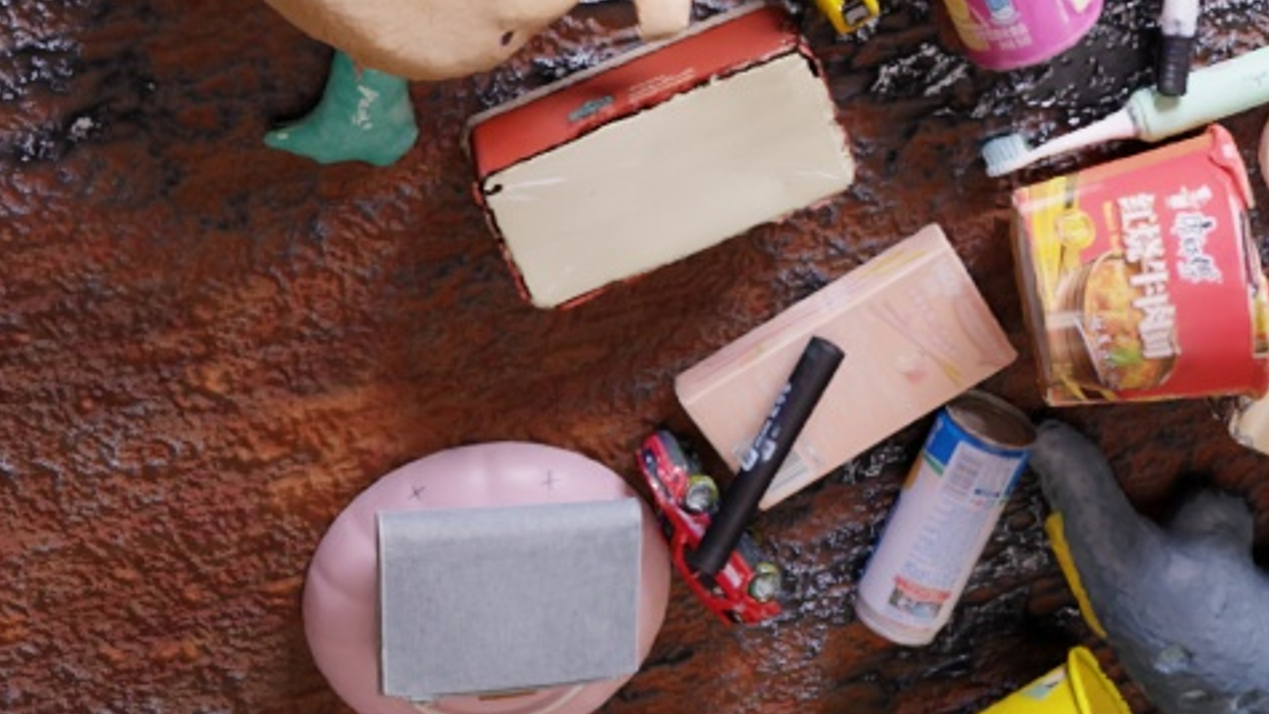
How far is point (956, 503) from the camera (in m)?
1.276
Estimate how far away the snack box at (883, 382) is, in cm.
125.1
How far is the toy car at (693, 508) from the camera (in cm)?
126.8
